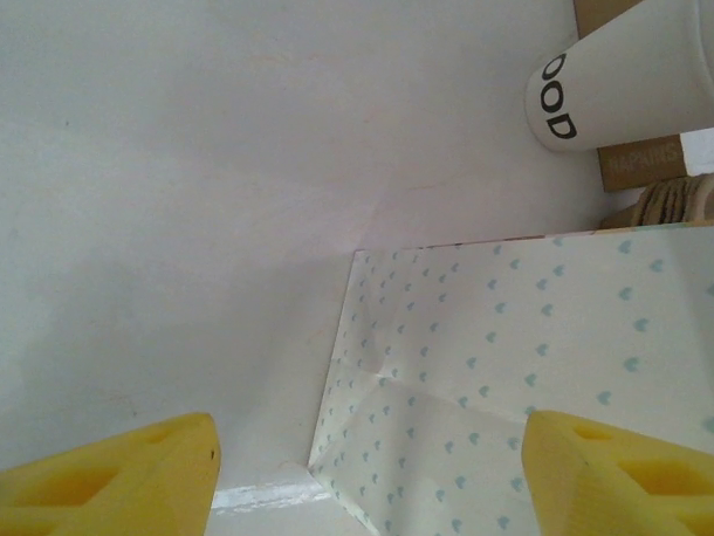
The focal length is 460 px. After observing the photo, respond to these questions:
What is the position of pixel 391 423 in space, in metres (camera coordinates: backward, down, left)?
(-0.170, 0.057, -0.013)

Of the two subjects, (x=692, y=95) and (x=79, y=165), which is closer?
(x=79, y=165)

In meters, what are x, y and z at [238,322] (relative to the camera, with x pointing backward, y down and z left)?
(-0.207, 0.024, 0.053)

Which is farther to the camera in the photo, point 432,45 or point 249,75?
point 432,45

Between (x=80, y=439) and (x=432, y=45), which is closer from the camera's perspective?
(x=80, y=439)

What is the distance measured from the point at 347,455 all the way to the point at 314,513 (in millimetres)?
54

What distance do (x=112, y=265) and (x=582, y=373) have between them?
171 mm

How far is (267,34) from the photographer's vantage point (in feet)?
0.72

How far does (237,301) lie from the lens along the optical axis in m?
0.21

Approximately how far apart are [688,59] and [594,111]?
57 mm

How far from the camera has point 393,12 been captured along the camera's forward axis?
0.26 metres

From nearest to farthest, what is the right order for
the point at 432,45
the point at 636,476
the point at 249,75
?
the point at 636,476
the point at 249,75
the point at 432,45

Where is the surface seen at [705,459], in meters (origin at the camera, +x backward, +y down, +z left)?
(-0.068, 0.029, -0.052)

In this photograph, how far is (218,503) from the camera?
7.84 inches

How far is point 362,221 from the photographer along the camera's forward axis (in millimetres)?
241

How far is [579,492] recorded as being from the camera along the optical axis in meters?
0.07

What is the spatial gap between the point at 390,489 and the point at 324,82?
189 mm

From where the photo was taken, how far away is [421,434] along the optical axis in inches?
6.19

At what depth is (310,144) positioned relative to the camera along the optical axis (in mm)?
228

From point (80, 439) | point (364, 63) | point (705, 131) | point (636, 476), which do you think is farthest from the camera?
point (705, 131)

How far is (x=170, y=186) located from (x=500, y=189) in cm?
19.7

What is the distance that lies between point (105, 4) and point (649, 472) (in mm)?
233

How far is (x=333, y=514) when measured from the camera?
0.23m
